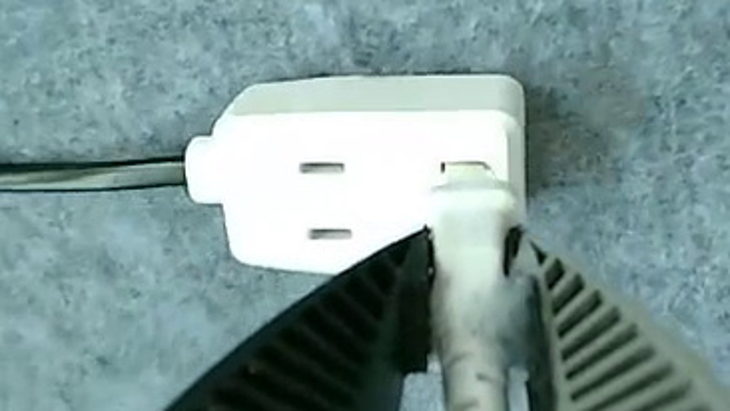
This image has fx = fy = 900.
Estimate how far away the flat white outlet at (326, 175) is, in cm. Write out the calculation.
Real size ≈ 5.6 cm
Opposite edges: (186, 178), (525, 171)
Size in the image = sqrt((525 - 186)^2 + (178 - 171)^2) = 339 px
Distance = focal length * real size / size in the image = 900 * 5.6 / 339 = 14.9 cm
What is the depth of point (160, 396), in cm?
18.8
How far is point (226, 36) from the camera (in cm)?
15.4
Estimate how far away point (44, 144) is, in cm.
16.5
